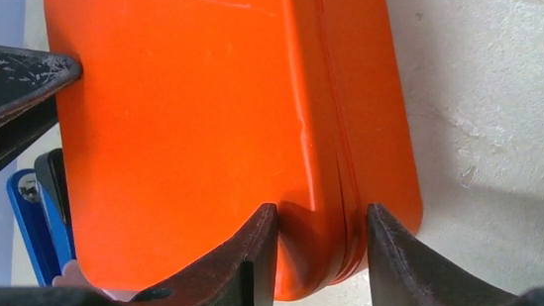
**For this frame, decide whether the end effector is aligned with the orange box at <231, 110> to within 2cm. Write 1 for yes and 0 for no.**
0

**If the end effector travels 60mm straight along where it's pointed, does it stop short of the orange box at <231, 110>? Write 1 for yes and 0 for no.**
0

